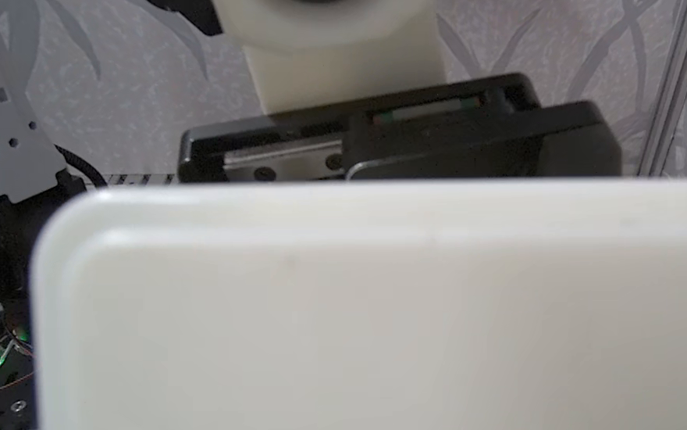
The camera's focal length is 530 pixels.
Prompt: How far would I have to move to get from the point at 510,76 to the point at 673,51 in a straight line? Report lengths in m. Use a full sentence.
Response: The point at 510,76 and the point at 673,51 sit about 0.762 meters from each other.

Prompt: ok so the point at 301,5 and the point at 603,202, which one is further away from the camera in this shot
Use a full sentence.
Response: Of the point at 301,5 and the point at 603,202, the more remote from the camera is the point at 301,5.

Prompt: How much more remote from the camera is the point at 123,46 than the point at 510,76? Report lengths in m. Use a full sentence.
Response: Relative to the point at 510,76, the point at 123,46 is further back by 0.596 meters.

